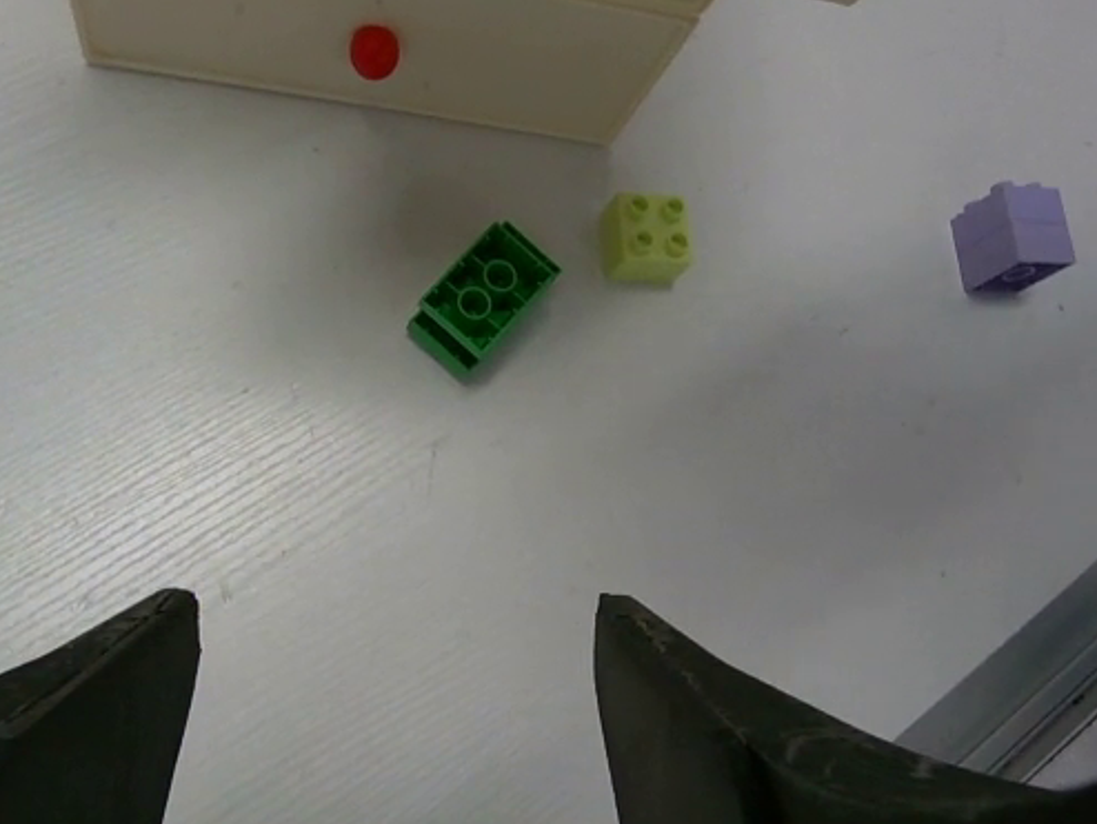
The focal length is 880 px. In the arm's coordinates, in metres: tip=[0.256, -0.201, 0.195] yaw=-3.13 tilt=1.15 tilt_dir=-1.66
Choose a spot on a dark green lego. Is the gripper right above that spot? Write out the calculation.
Dark green lego: at (487, 294)
Spot straight below the gripper: (300, 679)
Offset right in the picture: about 0.064 m
Offset up in the picture: about 0.145 m
Picture right, in the arm's axes = (cos(yaw), sin(yaw)) = (cos(-3.13), sin(-3.13)) = (-1.000, -0.012)
Picture up, in the arm's axes = (-sin(yaw), cos(yaw)) = (0.012, -1.000)
Move = offset right * picture right + offset up * picture up = 0.064 * (-1.000, -0.012) + 0.145 * (0.012, -1.000) = (-0.062, -0.146) m
New position = tip + move = (0.256, -0.201) + (-0.062, -0.146) = (0.194, -0.347) m
Length of the move = sqrt((-0.062)^2 + (-0.146)^2) = 0.159 m
Lined up (within 0.02 m)? 0.159 >= 0.02, so no
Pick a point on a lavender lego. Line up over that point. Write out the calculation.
Lavender lego: at (1009, 234)
Spot straight below the gripper: (300, 679)
Offset right in the picture: about 0.312 m
Offset up in the picture: about 0.203 m
Picture right, in the arm's axes = (cos(yaw), sin(yaw)) = (cos(-3.13), sin(-3.13)) = (-1.000, -0.012)
Picture up, in the arm's axes = (-sin(yaw), cos(yaw)) = (0.012, -1.000)
Move = offset right * picture right + offset up * picture up = 0.312 * (-1.000, -0.012) + 0.203 * (0.012, -1.000) = (-0.310, -0.207) m
New position = tip + move = (0.256, -0.201) + (-0.310, -0.207) = (-0.054, -0.408) m
Length of the move = sqrt((-0.310)^2 + (-0.207)^2) = 0.373 m
Lined up before moving (within 0.02 m)? 0.373 >= 0.02, so no
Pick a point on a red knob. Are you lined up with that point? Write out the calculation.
Red knob: at (374, 41)
Spot straight below the gripper: (300, 679)
Offset right in the picture: about 0.014 m
Offset up in the picture: about 0.235 m
Picture right, in the arm's axes = (cos(yaw), sin(yaw)) = (cos(-3.13), sin(-3.13)) = (-1.000, -0.012)
Picture up, in the arm's axes = (-sin(yaw), cos(yaw)) = (0.012, -1.000)
Move = offset right * picture right + offset up * picture up = 0.014 * (-1.000, -0.012) + 0.235 * (0.012, -1.000) = (-0.011, -0.235) m
New position = tip + move = (0.256, -0.201) + (-0.011, -0.235) = (0.245, -0.436) m
Length of the move = sqrt((-0.011)^2 + (-0.235)^2) = 0.235 m
Lined up (within 0.02 m)? 0.235 >= 0.02, so no
